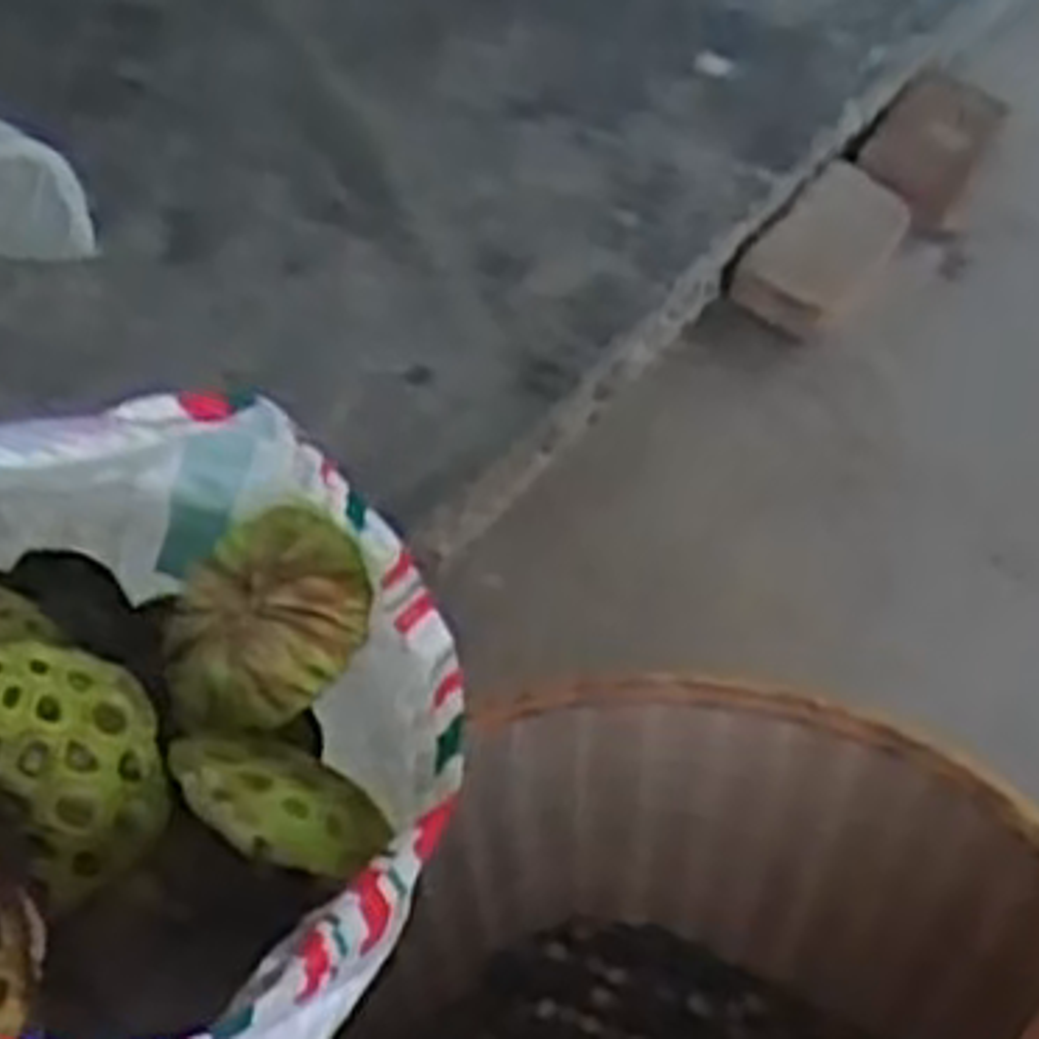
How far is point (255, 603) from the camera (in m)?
0.775
